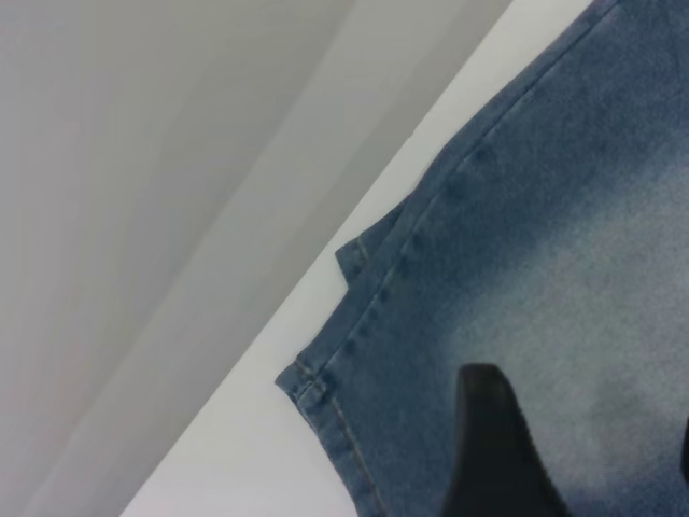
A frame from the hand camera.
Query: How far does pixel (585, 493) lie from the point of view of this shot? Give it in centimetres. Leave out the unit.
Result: 28.4
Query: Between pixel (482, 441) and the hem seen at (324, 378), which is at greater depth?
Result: hem seen at (324, 378)
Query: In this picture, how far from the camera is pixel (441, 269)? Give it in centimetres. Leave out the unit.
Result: 32.6
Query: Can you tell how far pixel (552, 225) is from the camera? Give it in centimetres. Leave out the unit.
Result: 30.4
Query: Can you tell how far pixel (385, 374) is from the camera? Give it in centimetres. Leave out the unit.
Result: 33.9
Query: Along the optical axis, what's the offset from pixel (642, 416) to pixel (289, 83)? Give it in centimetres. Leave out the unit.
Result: 12.1
